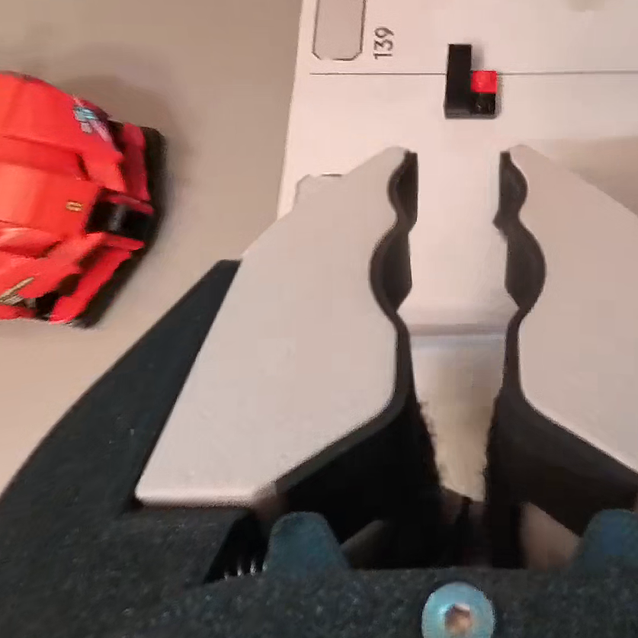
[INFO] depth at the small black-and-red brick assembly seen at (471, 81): 18.0 centimeters
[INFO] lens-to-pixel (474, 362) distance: 17.4 centimeters
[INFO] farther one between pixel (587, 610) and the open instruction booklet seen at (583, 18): The open instruction booklet seen at (583, 18)
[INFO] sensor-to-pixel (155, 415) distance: 8.2 centimeters
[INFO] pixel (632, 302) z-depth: 8.0 centimeters
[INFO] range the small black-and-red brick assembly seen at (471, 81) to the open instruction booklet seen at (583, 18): 4.5 centimeters
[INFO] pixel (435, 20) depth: 18.9 centimeters
